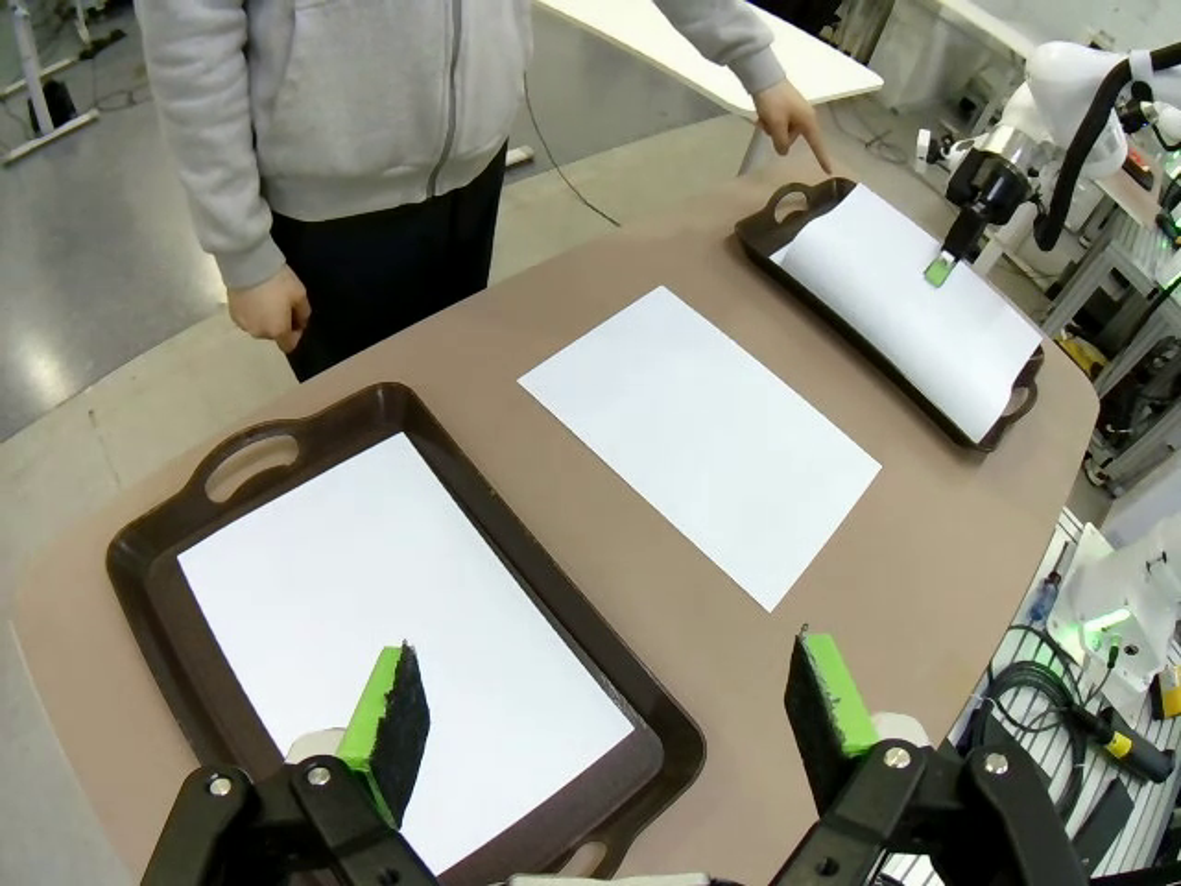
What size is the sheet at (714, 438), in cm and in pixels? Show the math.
Real size ≈ 29.5 cm
Edge pixels: (594, 329), (826, 540)
Size in pixels = sqrt((826 - 594)^2 + (540 - 329)^2) = 314 px
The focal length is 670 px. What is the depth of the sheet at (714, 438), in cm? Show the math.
Depth = focal length * real size / size in pixels = 670 * 29.5 / 314 = 62.9 cm
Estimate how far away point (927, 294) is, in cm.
69.2
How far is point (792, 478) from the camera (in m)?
0.59
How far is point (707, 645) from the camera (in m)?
0.49
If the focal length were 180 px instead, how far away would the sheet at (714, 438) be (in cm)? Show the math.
Depth = focal length * real size / size in pixels = 180 * 29.5 / 314 = 16.9 cm
